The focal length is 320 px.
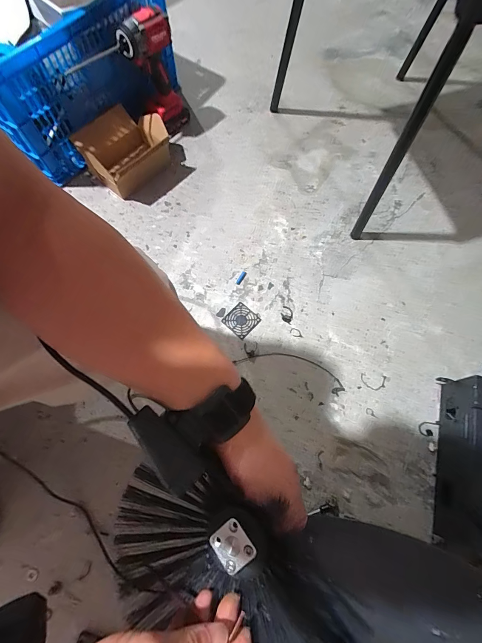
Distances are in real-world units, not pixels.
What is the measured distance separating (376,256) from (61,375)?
0.664 meters

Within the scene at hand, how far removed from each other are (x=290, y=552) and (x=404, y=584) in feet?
0.395

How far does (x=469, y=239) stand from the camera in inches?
29.32

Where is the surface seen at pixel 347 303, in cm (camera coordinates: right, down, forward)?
(22.5, -3.9, 67.1)

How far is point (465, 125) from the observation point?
924mm

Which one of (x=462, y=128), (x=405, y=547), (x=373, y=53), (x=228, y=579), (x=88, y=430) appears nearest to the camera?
(x=228, y=579)

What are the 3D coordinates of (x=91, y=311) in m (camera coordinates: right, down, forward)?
(-0.106, -0.007, 0.225)

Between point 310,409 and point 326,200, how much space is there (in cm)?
50.3

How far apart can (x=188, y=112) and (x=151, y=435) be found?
89.4 centimetres

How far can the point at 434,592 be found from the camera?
1.050 ft

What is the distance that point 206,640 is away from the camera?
0.234 meters

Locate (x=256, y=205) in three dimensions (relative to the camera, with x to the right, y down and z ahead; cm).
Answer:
(3.6, -28.0, 76.5)

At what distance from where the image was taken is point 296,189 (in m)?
0.787

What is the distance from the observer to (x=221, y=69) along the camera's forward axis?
3.310 feet

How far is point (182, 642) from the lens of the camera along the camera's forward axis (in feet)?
0.722

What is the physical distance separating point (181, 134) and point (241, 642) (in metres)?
0.948

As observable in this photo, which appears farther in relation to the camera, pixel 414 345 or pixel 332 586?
pixel 414 345

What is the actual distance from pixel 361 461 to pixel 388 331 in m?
0.260

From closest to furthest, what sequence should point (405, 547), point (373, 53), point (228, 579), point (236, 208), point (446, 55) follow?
1. point (228, 579)
2. point (405, 547)
3. point (446, 55)
4. point (236, 208)
5. point (373, 53)

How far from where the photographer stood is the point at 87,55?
64.3cm

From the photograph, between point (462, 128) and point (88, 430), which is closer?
point (88, 430)

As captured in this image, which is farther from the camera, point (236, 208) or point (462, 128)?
point (462, 128)

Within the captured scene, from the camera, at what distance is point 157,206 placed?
0.756 m
